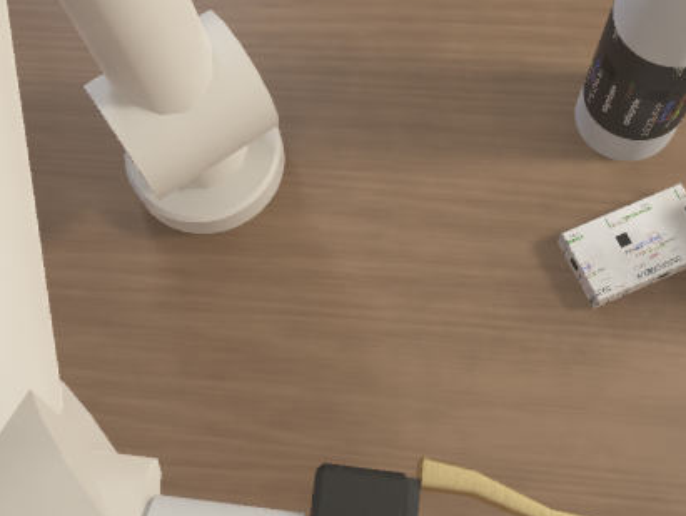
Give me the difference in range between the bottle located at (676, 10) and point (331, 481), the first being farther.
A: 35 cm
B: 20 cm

B

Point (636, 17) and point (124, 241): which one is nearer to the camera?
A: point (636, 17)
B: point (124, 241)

A

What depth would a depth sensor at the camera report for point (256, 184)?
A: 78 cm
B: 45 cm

A

